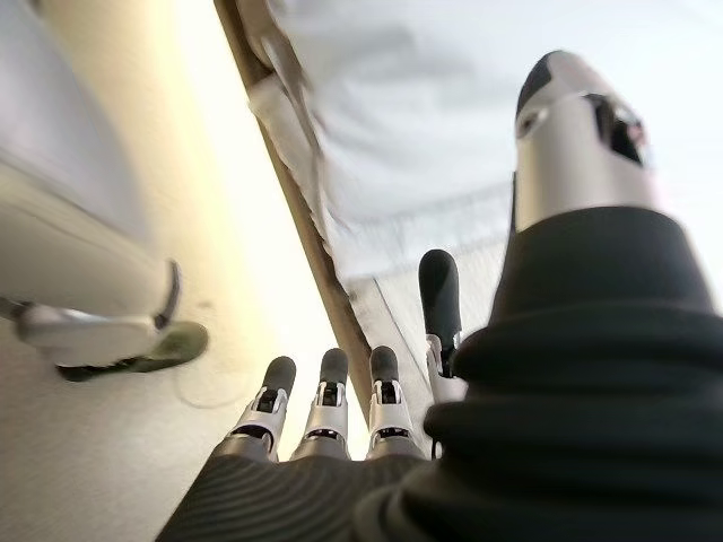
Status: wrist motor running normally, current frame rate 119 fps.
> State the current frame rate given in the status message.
The current frame rate is 119 fps.
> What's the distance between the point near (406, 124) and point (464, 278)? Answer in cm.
Best guess: 17.4 cm.
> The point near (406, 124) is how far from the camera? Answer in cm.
Estimated at 35.8 cm.
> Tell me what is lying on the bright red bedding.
The bedding isn't red; it is white.
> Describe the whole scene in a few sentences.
A robotic hand with silver and black fingers reaches over the edge of what looks like a bed with white bedding. A bright warm glow runs along the floor beside it. On the left, a blurry white robotic-looking limb and a dark green object can be seen over the pale floor.
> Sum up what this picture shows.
It shows a close-up of a robotic hand above the edge of white bedding, next to a brightly lit strip of floor.
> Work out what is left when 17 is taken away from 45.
28
